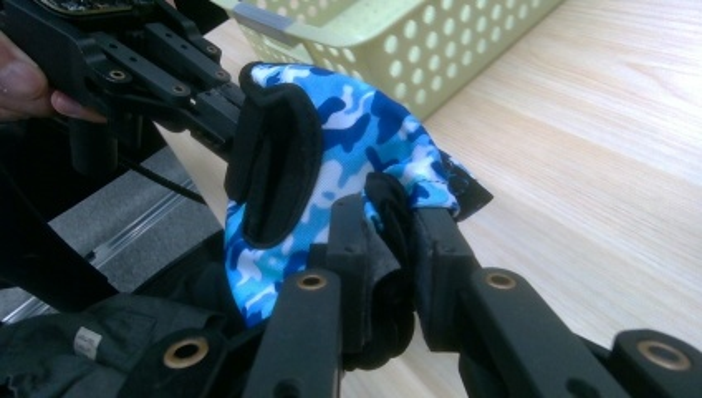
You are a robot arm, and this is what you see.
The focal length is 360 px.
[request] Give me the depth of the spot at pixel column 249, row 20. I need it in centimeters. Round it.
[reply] That's 25 cm.
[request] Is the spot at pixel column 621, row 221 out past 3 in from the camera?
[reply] yes
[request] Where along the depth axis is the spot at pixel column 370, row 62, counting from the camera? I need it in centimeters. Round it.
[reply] Roughly 19 cm from the viewpoint.
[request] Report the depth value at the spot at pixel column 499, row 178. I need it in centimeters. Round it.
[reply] Roughly 21 cm from the viewpoint.
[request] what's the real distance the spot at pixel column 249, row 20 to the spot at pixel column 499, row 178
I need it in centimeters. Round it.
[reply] Just about 20 cm.
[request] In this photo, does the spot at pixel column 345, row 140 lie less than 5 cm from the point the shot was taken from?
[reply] no
